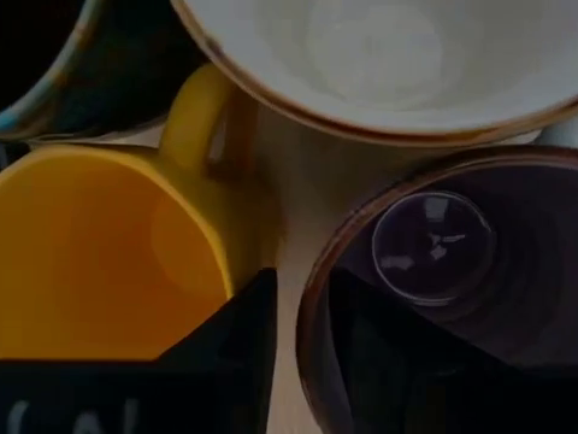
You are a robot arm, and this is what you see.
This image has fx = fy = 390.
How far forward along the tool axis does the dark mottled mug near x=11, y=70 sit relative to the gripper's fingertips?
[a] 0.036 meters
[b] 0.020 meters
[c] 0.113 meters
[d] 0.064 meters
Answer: a
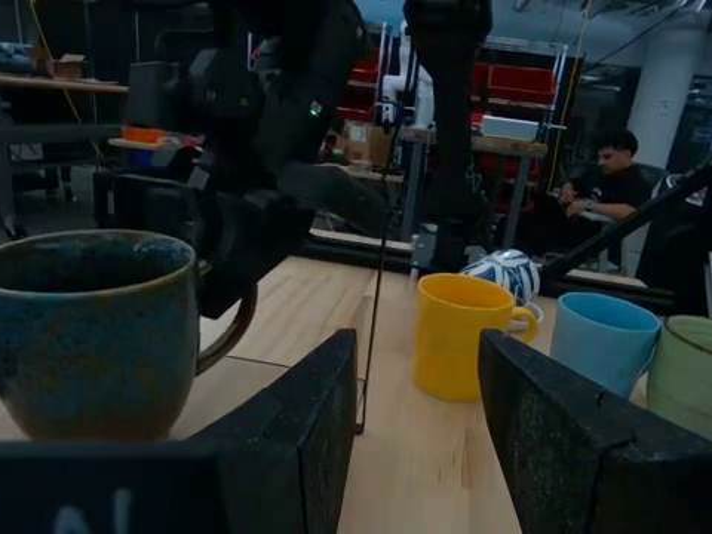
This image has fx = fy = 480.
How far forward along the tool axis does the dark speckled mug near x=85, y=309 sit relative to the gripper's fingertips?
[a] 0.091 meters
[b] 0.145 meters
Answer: a
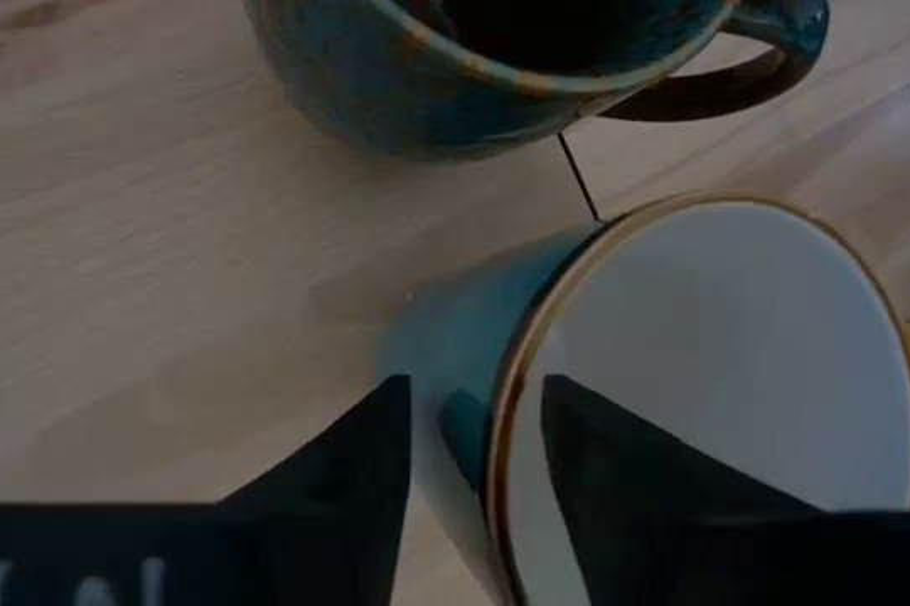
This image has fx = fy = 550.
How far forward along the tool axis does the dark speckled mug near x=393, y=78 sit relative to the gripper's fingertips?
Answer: 0.005 meters.
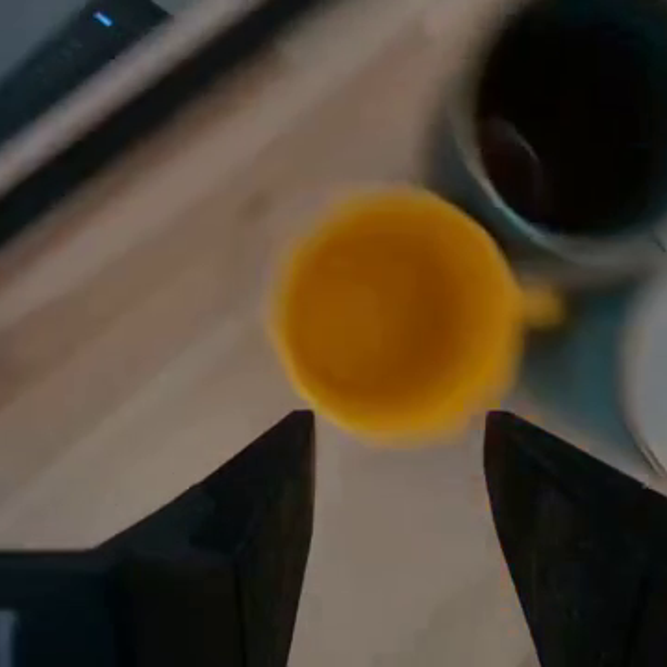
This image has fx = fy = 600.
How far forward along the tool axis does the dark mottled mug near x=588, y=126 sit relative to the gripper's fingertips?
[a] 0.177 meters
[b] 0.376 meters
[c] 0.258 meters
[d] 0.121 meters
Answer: a
